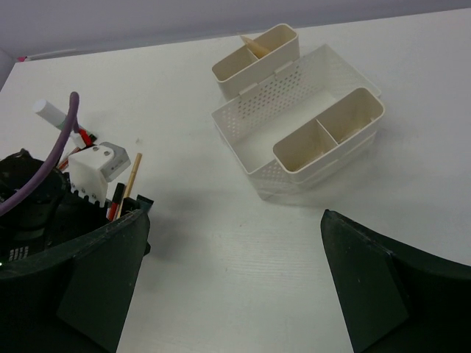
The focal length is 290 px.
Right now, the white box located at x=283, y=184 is 23.7 cm from the gripper tips.
